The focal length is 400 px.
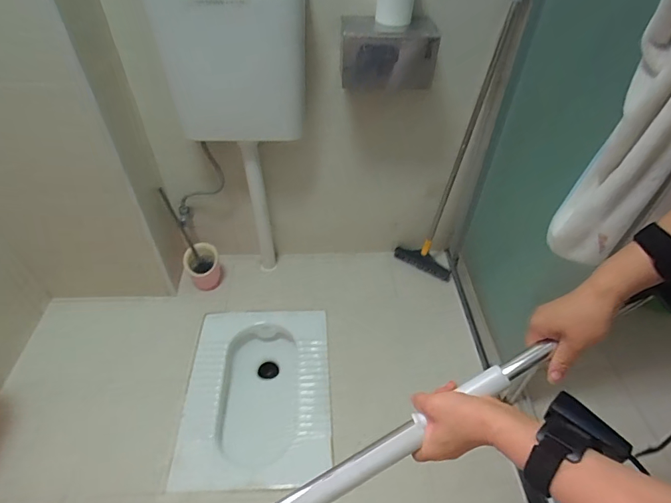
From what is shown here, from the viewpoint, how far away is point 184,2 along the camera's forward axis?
0.883m

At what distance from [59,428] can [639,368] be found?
4.760 feet

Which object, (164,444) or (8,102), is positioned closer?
(8,102)

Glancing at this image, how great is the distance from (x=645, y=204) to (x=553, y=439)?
0.464 metres

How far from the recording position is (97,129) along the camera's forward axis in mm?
1067

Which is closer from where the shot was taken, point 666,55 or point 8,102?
point 666,55

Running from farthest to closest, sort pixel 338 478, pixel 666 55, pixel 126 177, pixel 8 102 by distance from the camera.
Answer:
pixel 126 177, pixel 8 102, pixel 666 55, pixel 338 478

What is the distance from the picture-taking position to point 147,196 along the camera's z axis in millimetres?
1279

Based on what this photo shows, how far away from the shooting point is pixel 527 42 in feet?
3.469

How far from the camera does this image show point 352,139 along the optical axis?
1248 millimetres

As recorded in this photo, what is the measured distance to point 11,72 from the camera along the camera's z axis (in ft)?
2.886

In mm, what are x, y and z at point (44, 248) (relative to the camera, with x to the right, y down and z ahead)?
(-915, -10, 1248)

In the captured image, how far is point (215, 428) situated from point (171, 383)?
0.205 m

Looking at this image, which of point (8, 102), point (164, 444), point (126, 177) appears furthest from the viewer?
point (126, 177)

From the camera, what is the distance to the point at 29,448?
1002mm

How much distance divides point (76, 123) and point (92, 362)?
2.229 feet

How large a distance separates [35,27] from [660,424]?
5.030 ft

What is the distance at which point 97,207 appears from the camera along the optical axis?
123.2 centimetres

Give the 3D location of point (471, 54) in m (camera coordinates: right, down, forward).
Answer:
(0.363, -0.527, 1.072)

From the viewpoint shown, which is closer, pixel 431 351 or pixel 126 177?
pixel 126 177

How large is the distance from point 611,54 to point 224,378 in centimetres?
150.1

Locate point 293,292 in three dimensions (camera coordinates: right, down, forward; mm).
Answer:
(-156, 151, 1467)

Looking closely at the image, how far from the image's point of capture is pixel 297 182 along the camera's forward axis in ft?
4.359
